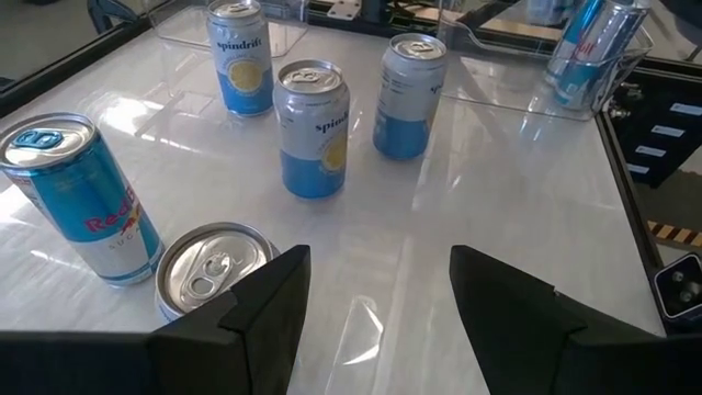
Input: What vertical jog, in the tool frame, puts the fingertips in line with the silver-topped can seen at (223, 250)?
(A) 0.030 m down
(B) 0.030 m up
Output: (A) 0.030 m down
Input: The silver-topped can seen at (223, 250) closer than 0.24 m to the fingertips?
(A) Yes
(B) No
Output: (A) Yes
